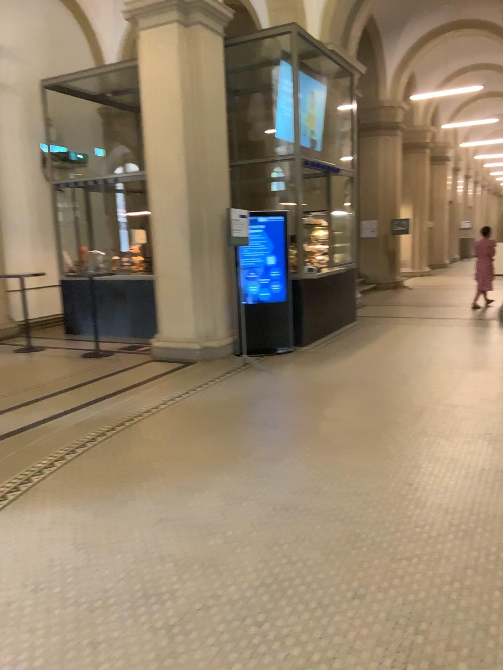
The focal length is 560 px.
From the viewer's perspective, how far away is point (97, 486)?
11.2 ft

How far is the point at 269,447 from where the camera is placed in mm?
3973

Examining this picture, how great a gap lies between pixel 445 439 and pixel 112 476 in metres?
2.30

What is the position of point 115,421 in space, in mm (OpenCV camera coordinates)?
(-1138, 733, 4625)

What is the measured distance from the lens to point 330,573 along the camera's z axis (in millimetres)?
2473

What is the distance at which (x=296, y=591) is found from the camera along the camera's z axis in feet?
7.72

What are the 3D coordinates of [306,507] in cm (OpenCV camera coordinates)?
(30, 97, 308)

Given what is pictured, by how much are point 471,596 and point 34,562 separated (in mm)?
1962

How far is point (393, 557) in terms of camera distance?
257 centimetres

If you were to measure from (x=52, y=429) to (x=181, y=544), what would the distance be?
2132 mm

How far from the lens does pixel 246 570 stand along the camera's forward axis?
8.25 feet

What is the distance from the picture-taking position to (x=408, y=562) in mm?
2527

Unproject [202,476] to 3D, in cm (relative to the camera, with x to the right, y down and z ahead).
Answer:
(-32, 91, 353)

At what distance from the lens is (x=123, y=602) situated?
2330mm

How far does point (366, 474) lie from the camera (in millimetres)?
3484

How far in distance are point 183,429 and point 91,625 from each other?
2.25m
